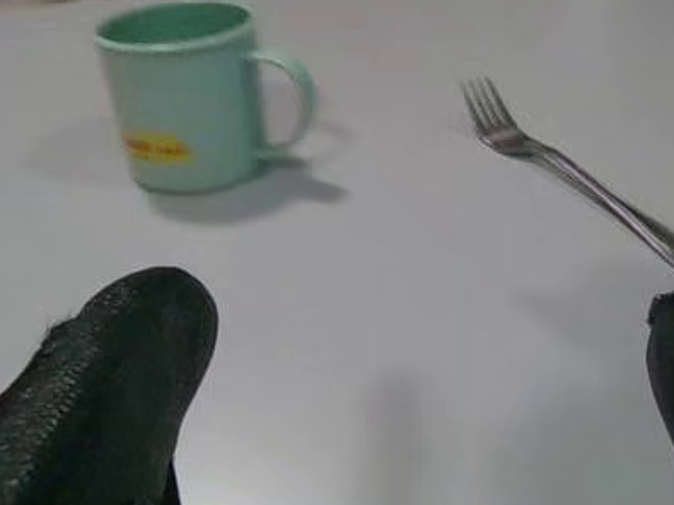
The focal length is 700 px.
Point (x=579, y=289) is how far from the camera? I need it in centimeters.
I'd estimate 27.9 cm.
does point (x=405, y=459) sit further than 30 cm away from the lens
nope
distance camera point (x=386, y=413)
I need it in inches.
9.2 in, roughly.
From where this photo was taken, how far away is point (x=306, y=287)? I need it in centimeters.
Its depth is about 29.2 cm.
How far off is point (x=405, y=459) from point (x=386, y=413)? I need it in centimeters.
My estimate is 1.9 cm.
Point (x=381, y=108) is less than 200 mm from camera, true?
nope
